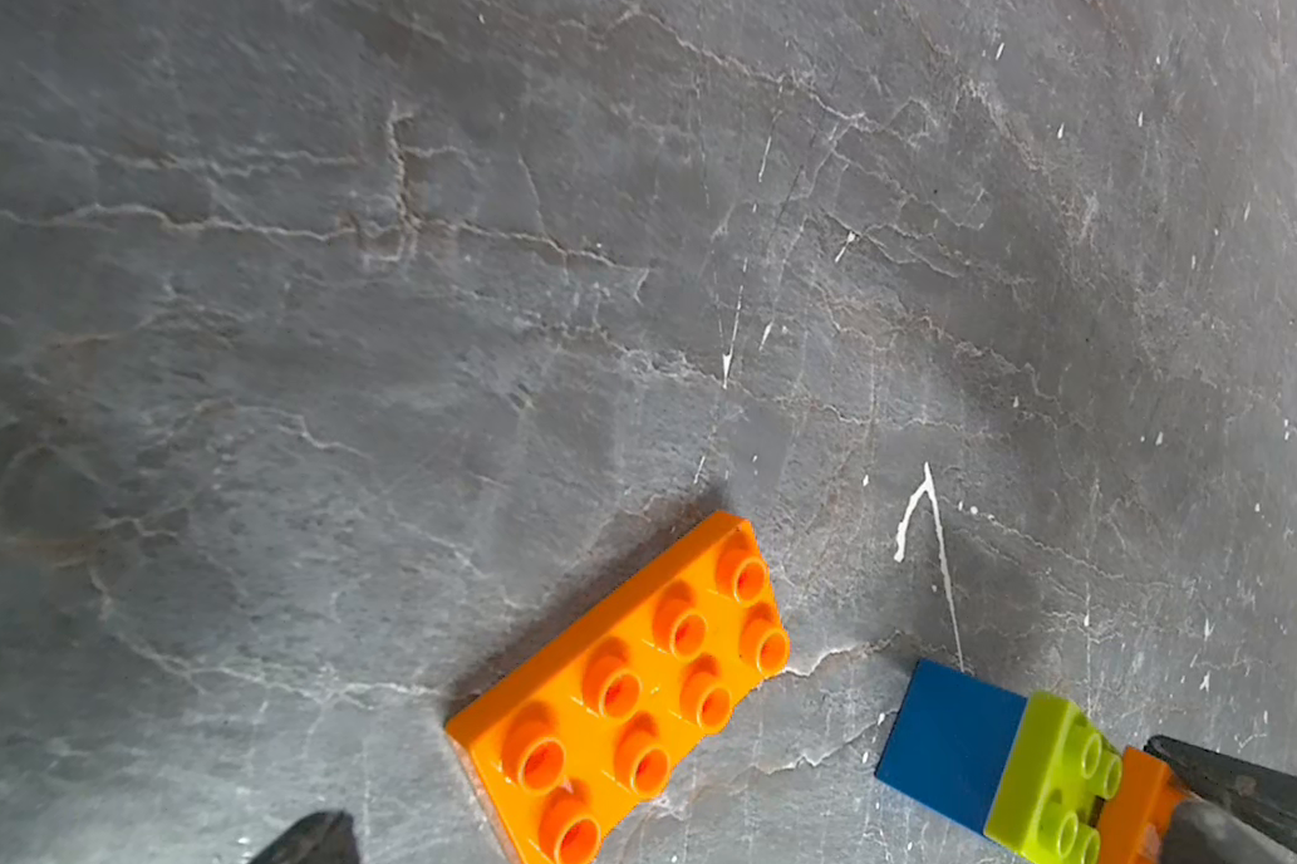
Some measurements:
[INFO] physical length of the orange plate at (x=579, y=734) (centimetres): 6
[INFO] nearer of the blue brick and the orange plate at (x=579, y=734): orange plate
